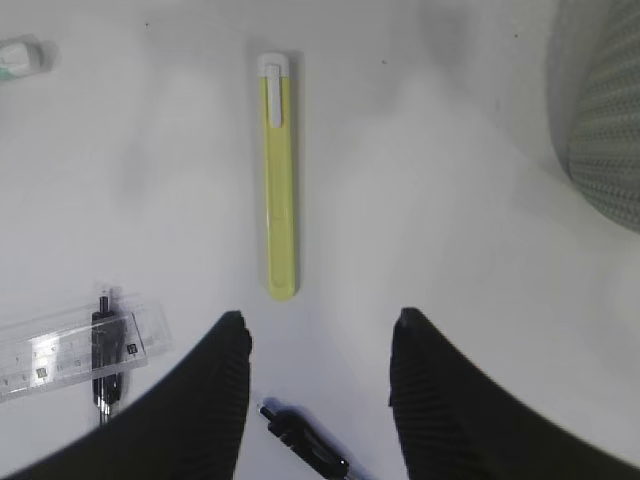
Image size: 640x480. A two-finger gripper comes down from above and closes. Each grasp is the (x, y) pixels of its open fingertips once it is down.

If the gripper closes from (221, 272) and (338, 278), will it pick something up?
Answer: No

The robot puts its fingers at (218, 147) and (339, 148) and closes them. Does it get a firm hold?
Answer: Yes

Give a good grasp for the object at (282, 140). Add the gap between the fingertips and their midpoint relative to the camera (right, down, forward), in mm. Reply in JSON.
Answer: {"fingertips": [[245, 182], [314, 181]], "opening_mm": 37, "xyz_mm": [-22, -20, 258]}

